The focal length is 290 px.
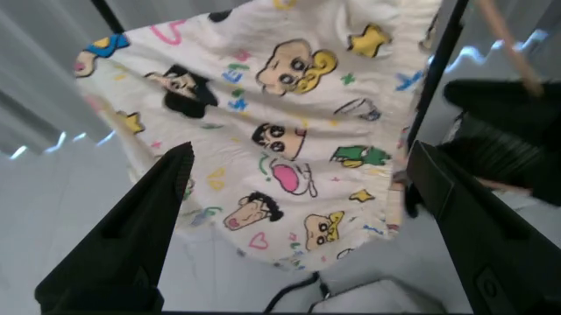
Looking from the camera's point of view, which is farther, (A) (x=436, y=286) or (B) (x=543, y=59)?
(B) (x=543, y=59)

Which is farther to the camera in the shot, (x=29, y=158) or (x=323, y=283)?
(x=29, y=158)

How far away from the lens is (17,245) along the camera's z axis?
51.96 inches

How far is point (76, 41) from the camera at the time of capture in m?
1.13

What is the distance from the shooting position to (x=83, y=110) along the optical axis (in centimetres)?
140.8

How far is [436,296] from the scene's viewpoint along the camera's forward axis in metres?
1.01

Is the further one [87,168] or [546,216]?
[87,168]

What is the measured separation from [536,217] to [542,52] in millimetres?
900

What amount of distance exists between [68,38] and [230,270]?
1129 mm

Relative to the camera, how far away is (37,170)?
1.52 meters

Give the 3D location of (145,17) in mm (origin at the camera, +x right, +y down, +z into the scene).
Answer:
(-522, -553, 1094)

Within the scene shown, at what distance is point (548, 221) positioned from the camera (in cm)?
107.9

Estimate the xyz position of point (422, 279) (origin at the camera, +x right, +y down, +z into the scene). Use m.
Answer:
(0.531, 0.445, 1.039)

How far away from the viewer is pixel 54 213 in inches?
54.43

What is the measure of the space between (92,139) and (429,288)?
178.3 cm

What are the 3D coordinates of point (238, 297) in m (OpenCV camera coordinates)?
(-0.154, 0.531, 1.088)

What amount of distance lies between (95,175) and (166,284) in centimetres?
73.1

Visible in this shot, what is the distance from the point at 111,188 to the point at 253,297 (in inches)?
35.37

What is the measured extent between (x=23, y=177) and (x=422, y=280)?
199.7 centimetres

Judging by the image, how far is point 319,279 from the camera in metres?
1.08

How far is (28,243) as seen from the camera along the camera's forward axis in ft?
4.33
